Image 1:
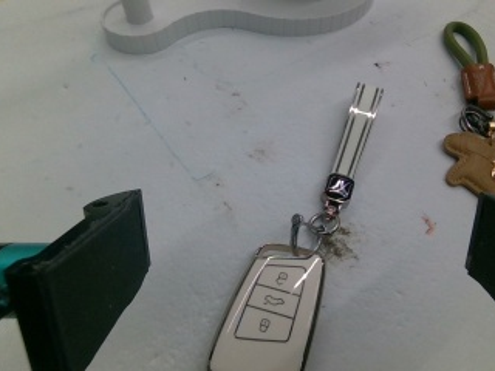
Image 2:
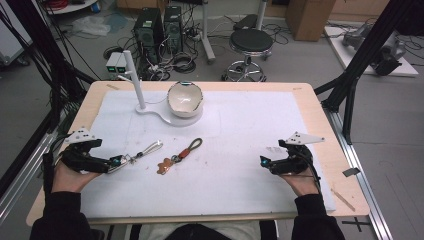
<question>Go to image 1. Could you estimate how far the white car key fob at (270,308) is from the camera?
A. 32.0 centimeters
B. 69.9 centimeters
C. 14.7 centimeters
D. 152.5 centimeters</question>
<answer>C</answer>
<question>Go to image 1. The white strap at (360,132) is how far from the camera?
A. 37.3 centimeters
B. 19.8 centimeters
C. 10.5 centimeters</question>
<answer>B</answer>
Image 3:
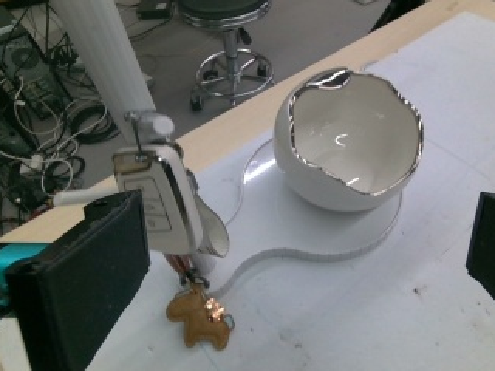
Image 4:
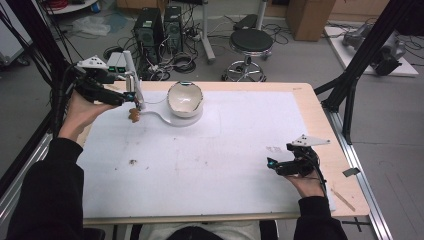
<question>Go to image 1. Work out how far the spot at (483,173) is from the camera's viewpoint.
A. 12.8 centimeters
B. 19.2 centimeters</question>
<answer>B</answer>
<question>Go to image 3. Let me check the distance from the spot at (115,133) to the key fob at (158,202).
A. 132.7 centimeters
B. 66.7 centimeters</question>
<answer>A</answer>
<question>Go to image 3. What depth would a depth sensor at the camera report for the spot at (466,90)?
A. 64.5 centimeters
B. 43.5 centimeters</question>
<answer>B</answer>
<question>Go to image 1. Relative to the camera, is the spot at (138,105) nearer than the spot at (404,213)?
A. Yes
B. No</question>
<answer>B</answer>
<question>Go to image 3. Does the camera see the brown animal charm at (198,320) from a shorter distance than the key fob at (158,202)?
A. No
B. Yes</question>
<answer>A</answer>
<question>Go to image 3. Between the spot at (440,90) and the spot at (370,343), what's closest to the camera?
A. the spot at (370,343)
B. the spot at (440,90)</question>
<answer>A</answer>
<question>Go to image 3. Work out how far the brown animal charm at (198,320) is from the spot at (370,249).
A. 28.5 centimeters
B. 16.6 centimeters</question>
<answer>B</answer>
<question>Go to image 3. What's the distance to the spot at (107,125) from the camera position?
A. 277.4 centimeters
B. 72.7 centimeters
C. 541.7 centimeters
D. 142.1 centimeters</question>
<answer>D</answer>
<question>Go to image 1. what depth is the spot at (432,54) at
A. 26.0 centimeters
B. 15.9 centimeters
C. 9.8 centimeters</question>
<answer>A</answer>
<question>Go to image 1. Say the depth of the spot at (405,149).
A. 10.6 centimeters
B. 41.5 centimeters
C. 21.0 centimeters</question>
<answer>C</answer>
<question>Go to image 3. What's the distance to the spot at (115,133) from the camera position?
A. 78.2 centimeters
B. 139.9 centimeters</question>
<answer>B</answer>
